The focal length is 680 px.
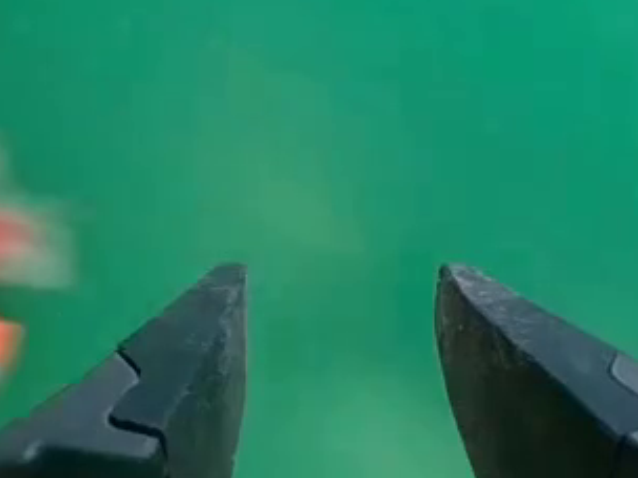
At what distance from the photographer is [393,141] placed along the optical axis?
281 millimetres

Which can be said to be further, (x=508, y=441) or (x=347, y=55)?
(x=347, y=55)

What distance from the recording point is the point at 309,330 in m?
0.281

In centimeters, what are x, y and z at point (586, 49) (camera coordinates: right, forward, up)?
(10.8, 27.3, 7.7)

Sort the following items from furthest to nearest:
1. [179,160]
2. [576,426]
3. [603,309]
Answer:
1. [179,160]
2. [603,309]
3. [576,426]

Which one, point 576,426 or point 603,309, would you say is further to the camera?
point 603,309

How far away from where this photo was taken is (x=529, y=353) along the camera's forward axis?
0.249 feet

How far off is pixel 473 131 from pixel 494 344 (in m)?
0.205

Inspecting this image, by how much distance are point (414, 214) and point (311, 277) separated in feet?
0.161

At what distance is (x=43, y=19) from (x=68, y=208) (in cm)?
9.1

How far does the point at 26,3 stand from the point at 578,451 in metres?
0.319

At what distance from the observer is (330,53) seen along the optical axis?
28.7cm

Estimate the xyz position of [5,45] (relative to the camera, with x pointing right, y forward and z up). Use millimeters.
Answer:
(-147, 309, 91)

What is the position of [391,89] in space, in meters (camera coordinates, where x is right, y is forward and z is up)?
(0.030, 0.283, 0.063)

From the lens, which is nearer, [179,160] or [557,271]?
[557,271]

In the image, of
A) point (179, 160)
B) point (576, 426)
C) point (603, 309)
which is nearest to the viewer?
point (576, 426)

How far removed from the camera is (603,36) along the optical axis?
272 mm

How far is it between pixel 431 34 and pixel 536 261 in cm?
10.2

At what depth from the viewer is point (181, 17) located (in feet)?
0.976

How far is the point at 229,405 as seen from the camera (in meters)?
0.091

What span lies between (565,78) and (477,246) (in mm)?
76

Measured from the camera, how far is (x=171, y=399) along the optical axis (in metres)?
0.066

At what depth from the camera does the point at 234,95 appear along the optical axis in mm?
292
